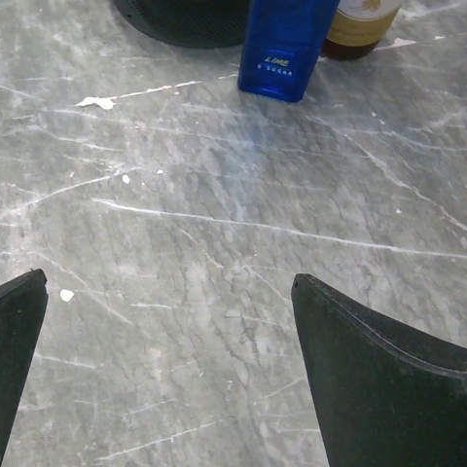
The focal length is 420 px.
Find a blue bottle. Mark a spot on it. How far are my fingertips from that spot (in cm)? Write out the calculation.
Where the fingertips would meet: at (166, 284), depth ~ 14.9 cm
Blue bottle: at (288, 23), depth ~ 30.6 cm
Ahead = object depth - fingertip depth = 30.6 - 14.9 = 15.7 cm
Right of the fingertips ~ 8.3 cm
Down from the fingertips ~ -17.0 cm
Distance = sqrt(ahead**2 + right**2 + down**2) = sqrt(15.7**2 + 8.3**2 + (-17.0)**2) = 24.6 cm
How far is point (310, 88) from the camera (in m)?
0.387
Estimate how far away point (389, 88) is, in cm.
38.6
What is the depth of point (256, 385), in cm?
29.8
